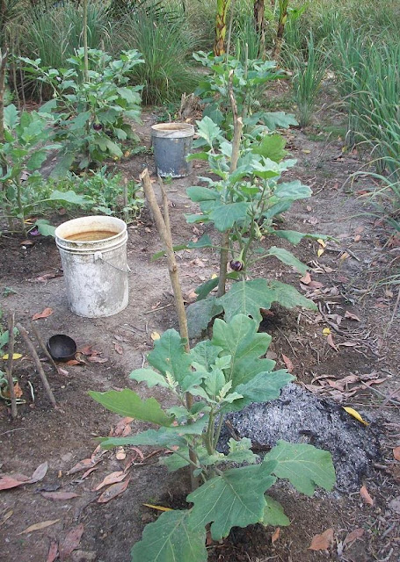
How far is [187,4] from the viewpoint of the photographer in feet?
34.9

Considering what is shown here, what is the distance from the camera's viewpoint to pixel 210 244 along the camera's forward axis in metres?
2.89

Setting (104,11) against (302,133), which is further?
(104,11)

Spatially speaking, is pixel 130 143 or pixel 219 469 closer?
pixel 219 469

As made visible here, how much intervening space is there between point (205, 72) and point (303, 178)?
11.0 ft

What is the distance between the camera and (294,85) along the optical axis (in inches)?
264

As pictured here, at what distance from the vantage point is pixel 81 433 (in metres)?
2.54

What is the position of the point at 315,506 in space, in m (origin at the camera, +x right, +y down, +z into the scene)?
(0.43, 0.85, 2.10)

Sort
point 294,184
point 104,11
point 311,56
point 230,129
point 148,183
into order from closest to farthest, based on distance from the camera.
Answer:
point 148,183
point 294,184
point 230,129
point 311,56
point 104,11

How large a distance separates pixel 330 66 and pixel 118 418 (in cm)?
588

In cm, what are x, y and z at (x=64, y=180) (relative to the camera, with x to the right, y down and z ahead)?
(-119, -89, 492)

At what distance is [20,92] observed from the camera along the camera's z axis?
7.59 meters

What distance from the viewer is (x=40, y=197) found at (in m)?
4.30

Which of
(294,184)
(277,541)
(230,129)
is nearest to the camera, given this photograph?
(277,541)

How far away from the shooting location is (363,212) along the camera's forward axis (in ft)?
15.7

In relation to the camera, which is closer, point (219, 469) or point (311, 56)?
point (219, 469)

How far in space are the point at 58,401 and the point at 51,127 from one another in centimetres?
346

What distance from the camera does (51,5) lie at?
8844mm

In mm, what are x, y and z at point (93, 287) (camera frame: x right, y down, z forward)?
(-647, 40, 3391)

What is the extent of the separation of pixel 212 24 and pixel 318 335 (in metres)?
7.96

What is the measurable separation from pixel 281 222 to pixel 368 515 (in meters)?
2.86

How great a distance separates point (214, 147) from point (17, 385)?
3560 mm

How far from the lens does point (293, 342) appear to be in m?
3.13
